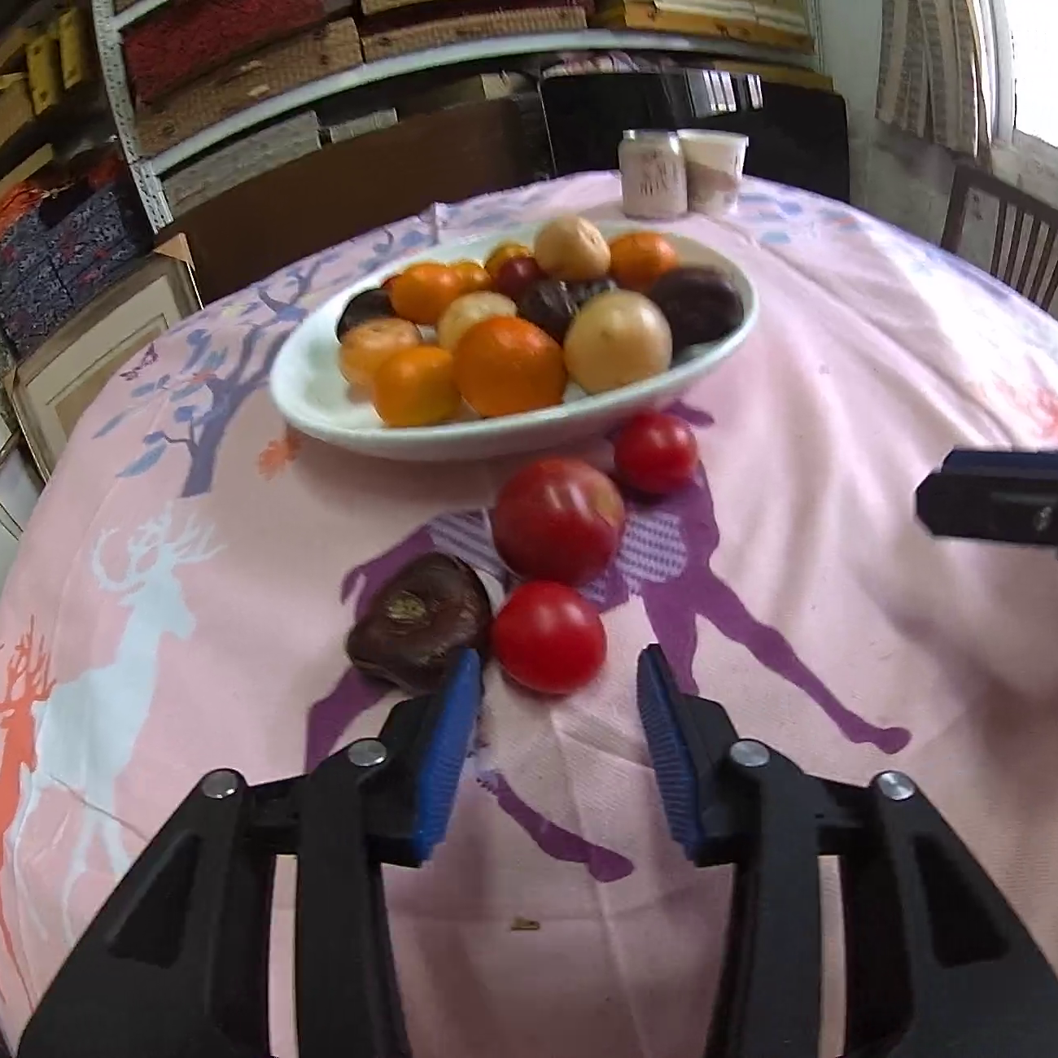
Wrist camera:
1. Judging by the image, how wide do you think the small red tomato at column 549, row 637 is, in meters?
~0.031 m
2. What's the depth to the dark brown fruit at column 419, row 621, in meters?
~0.136 m
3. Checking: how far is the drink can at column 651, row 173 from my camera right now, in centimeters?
~37.0 cm
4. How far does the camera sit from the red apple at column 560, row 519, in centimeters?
~13.8 cm
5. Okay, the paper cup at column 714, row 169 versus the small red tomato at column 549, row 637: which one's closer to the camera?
the small red tomato
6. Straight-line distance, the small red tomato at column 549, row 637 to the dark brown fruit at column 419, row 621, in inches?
~1.5 in
